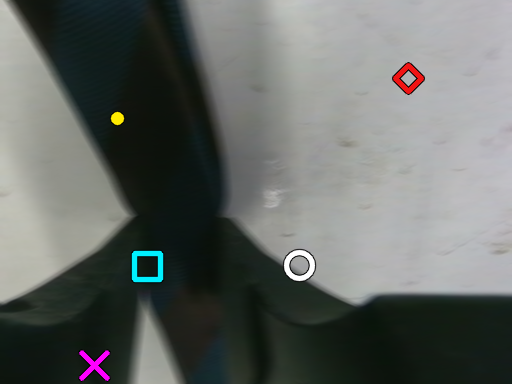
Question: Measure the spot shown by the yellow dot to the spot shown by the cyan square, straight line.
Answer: 5.4cm or so.

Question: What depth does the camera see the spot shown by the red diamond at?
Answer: I'd say 13.2cm.

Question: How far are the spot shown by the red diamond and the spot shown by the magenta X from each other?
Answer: They're about 11.4cm apart.

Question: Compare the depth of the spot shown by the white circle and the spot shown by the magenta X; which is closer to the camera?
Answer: The spot shown by the magenta X is in front.

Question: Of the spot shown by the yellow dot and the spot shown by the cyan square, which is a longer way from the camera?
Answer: I think the spot shown by the cyan square.

